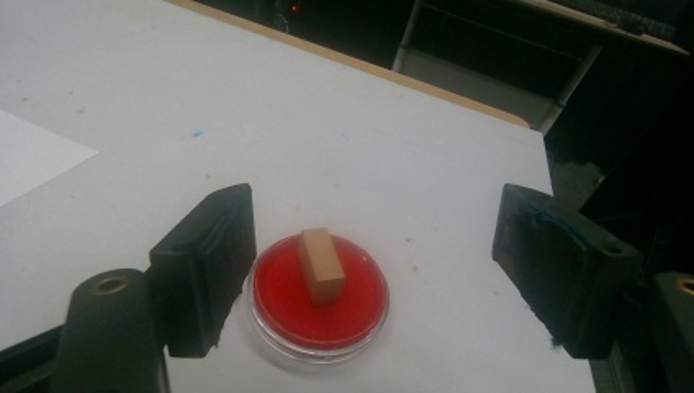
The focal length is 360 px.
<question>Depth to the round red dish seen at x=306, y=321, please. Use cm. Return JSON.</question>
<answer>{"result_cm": 18.3}</answer>
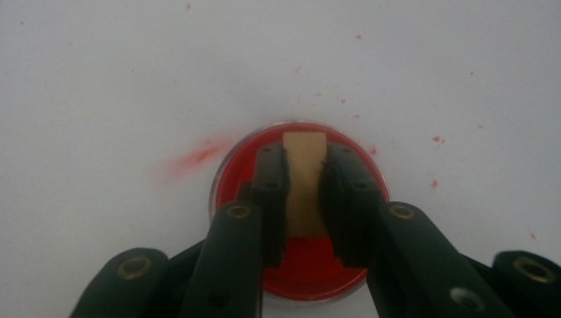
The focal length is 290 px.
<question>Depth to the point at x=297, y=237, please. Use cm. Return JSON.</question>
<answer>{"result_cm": 9.9}</answer>
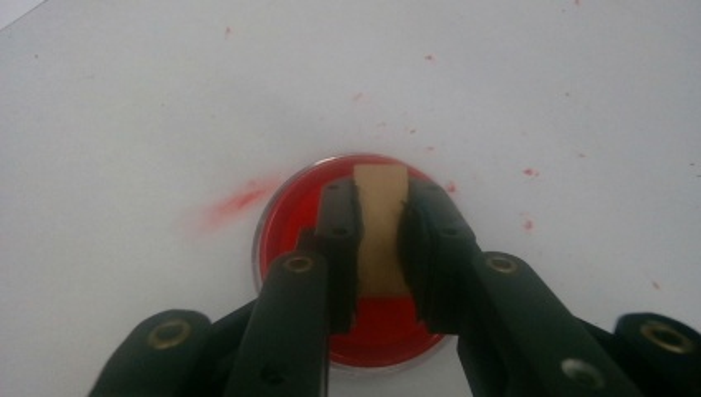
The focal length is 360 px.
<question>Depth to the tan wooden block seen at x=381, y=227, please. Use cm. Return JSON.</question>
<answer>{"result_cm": 10.0}</answer>
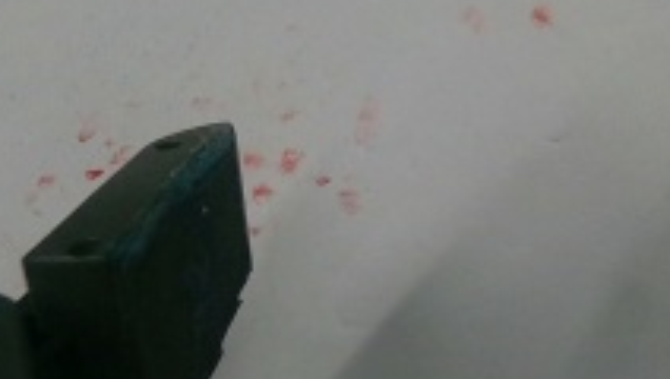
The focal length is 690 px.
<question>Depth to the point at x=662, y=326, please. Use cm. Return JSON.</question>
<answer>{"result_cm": 10.3}</answer>
